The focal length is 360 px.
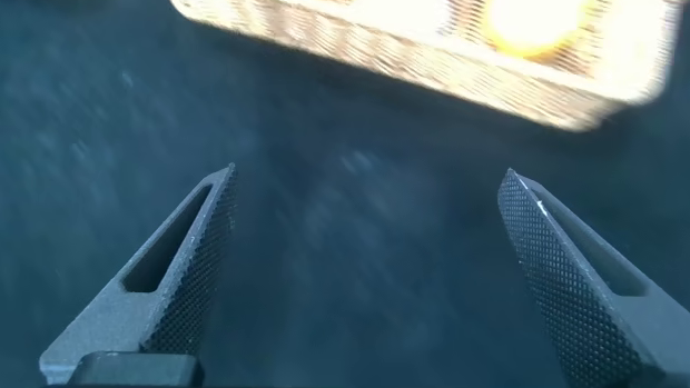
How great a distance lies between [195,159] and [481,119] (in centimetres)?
25.0

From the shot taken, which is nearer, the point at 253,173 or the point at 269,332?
the point at 269,332

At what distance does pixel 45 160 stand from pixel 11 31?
0.127 metres

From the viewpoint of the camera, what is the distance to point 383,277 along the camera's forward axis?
29.2 centimetres

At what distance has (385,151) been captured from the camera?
12.25 inches

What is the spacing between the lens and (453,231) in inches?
11.82

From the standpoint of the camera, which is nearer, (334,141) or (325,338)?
(325,338)

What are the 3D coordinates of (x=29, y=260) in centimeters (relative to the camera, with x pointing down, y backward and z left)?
(5.4, -28.6, 25.5)

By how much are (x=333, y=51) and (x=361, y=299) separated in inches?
8.35

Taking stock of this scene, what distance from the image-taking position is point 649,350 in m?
0.067

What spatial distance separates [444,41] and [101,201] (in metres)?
0.300

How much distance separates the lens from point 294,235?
11.68 inches

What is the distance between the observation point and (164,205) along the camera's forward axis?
29.9cm

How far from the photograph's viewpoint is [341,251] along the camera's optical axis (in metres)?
0.295

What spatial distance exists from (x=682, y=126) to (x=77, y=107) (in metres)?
0.533

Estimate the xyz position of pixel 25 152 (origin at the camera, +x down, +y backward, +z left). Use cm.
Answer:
(-3.5, -30.3, 27.2)

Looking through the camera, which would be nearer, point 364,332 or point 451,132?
point 364,332

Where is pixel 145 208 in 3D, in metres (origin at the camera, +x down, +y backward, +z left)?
(0.012, -0.298, 0.166)

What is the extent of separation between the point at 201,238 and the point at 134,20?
327 millimetres

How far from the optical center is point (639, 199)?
1.007 feet

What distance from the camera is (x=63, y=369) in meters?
0.063
